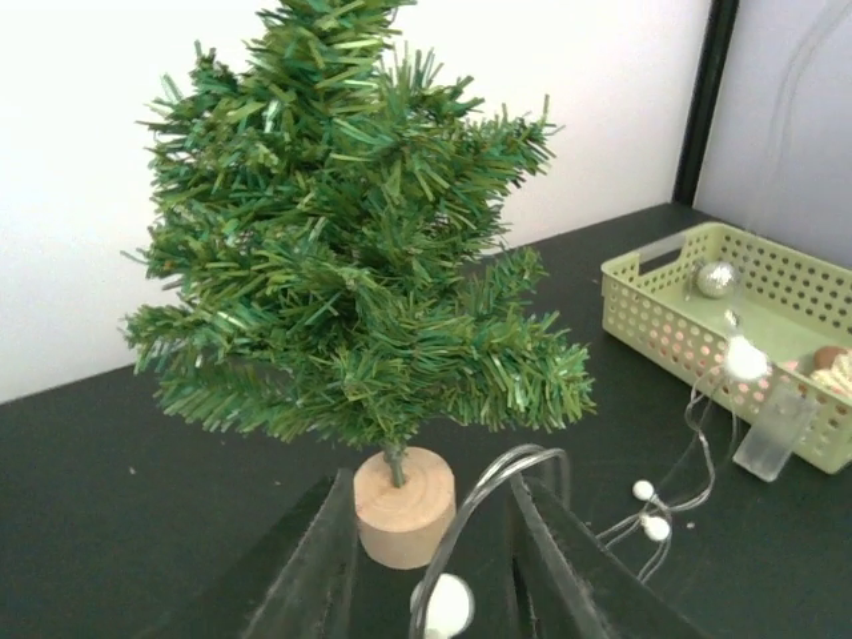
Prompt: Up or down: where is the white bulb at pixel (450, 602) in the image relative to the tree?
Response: down

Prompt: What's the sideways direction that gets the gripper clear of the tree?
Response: right

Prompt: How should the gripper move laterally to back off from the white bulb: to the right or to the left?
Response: left

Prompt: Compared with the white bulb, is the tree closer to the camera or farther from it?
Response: closer

